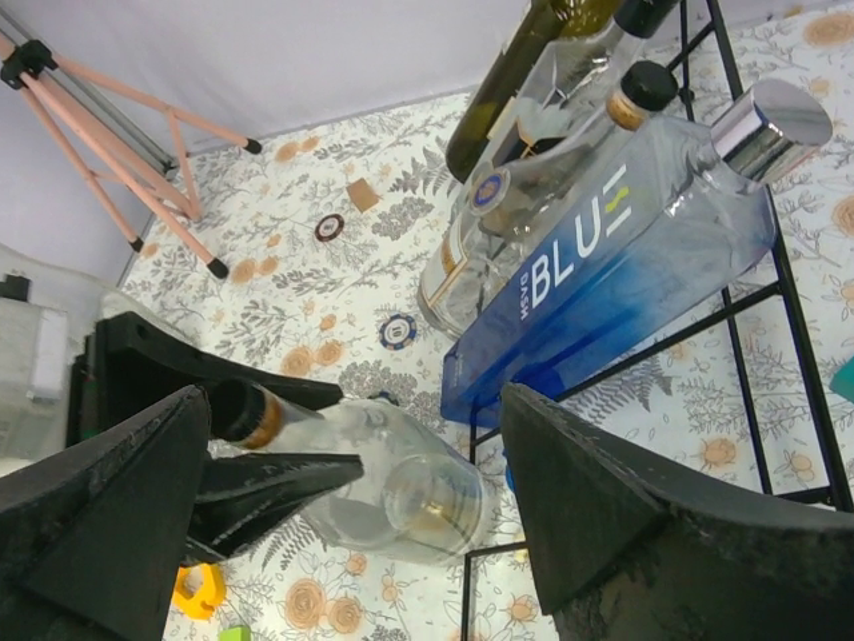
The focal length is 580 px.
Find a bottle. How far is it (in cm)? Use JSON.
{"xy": [667, 230], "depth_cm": 23.8}
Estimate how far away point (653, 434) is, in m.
0.416
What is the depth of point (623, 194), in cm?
25.8
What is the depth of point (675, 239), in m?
0.241
